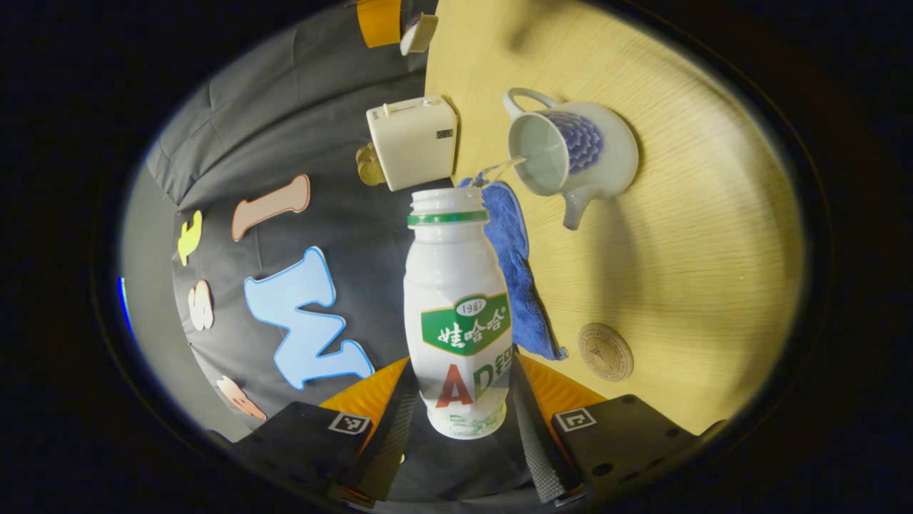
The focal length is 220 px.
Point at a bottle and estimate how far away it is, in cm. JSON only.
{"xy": [454, 298], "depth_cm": 8.6}
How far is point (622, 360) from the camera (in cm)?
19.0
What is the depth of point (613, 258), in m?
0.19
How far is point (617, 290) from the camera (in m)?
0.20
